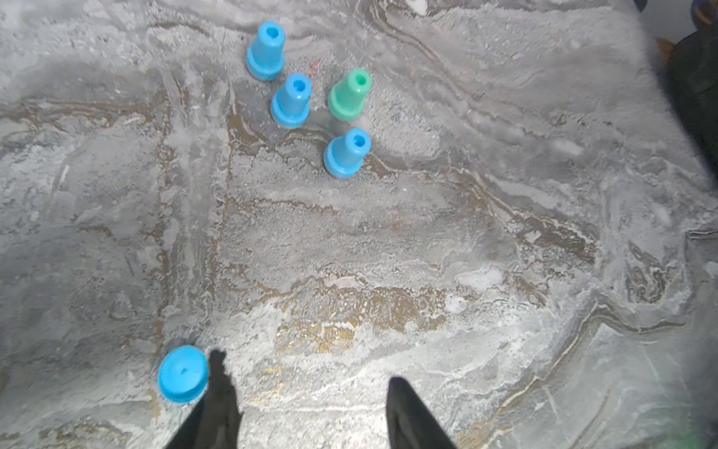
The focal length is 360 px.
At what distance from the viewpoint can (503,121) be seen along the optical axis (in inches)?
12.18

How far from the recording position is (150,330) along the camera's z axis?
184 mm

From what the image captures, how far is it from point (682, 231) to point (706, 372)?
11.0 centimetres

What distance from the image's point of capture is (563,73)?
1.144 feet

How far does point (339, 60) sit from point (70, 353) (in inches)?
9.29

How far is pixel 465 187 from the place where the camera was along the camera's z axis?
28.3 cm

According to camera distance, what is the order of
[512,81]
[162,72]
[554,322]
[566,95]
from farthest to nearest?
1. [566,95]
2. [512,81]
3. [554,322]
4. [162,72]

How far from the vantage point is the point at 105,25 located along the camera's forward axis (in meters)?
0.196

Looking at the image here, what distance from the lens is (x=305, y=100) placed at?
21.0 cm

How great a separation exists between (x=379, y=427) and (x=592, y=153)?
0.929ft

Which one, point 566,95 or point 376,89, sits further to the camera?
point 566,95

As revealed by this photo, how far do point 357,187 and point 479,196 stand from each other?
0.328 feet

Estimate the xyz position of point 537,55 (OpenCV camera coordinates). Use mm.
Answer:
(159, -145, 340)

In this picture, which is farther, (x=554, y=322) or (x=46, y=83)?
(x=554, y=322)

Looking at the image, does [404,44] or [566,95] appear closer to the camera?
[404,44]

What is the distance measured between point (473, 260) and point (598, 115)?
7.86 inches

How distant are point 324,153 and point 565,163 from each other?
0.216m

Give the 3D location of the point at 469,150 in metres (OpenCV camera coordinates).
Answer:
(0.084, -0.055, 0.290)

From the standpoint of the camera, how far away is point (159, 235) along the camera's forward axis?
19.2 cm

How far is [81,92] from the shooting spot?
7.32 inches

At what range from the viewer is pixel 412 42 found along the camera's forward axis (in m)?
0.287

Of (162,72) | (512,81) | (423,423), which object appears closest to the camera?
(423,423)

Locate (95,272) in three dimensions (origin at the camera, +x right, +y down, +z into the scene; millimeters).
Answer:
(-141, 24, 177)
